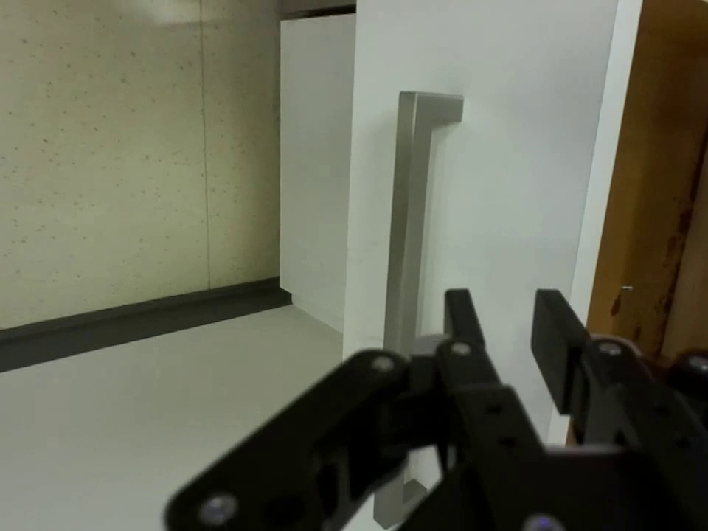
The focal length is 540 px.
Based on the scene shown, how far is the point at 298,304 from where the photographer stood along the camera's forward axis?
1016 millimetres

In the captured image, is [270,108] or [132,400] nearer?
[132,400]

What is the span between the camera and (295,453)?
0.305ft

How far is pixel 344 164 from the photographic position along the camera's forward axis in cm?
84.5

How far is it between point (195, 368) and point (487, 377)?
76.6 centimetres

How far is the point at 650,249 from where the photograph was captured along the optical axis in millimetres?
570

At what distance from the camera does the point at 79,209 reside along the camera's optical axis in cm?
86.7

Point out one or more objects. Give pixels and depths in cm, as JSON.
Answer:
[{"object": "grey bar handle", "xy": [408, 214], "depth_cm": 25.5}]

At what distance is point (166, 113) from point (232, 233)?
231 millimetres

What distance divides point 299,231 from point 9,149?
16.96 inches

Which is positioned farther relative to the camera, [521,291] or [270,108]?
[270,108]

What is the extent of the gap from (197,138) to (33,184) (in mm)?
248

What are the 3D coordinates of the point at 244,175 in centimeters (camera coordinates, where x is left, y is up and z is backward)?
(19.7, 16.4, -100.8)

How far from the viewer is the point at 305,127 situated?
915 mm

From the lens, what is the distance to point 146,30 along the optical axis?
0.86 metres

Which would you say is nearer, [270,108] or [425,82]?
[425,82]

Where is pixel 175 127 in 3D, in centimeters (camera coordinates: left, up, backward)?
(29.0, 22.5, -91.9)

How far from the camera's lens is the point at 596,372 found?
115 millimetres
